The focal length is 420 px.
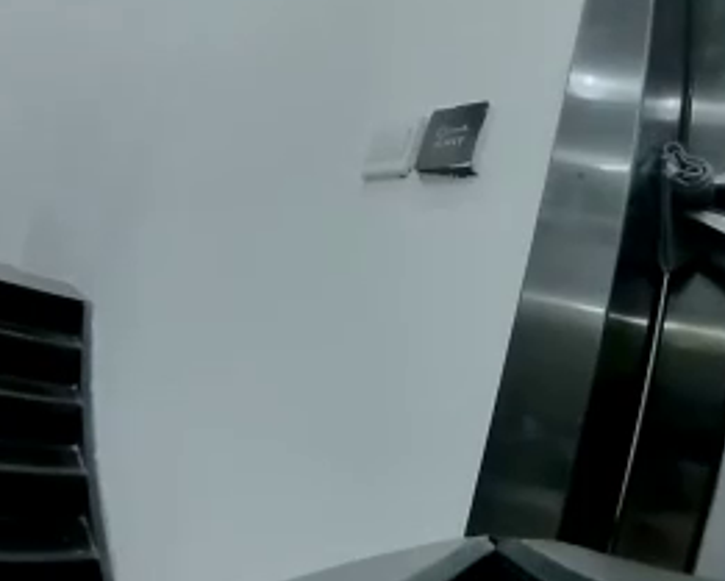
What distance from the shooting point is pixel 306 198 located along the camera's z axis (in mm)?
669

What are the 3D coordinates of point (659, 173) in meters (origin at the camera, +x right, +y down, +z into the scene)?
(0.285, -0.123, 0.337)

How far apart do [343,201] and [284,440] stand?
1.098 feet

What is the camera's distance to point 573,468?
0.818ft

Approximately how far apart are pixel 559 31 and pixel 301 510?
2.157 ft

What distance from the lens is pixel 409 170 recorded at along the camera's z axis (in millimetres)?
508

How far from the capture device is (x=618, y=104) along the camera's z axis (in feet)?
0.946

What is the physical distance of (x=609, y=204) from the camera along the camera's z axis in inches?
10.81

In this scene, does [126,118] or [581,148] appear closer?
[581,148]

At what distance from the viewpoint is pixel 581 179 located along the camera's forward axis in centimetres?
29.7

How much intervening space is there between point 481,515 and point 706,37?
0.675m

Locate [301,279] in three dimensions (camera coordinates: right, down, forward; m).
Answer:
(-0.088, -0.016, 0.622)

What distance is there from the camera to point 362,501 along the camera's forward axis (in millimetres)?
436

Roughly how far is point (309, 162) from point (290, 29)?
1.694ft

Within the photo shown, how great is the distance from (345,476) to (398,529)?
0.093 m

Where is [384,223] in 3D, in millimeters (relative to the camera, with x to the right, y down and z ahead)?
(26, -82, 520)

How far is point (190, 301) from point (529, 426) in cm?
80.1

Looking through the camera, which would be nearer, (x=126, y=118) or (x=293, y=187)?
(x=293, y=187)

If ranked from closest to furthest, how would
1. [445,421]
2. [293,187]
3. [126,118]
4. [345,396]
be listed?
[445,421] < [345,396] < [293,187] < [126,118]

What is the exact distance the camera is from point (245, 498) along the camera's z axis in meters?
0.615

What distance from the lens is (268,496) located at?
22.58 inches

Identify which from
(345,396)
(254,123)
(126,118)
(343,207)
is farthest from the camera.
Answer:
(126,118)

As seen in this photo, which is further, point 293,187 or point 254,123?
point 254,123
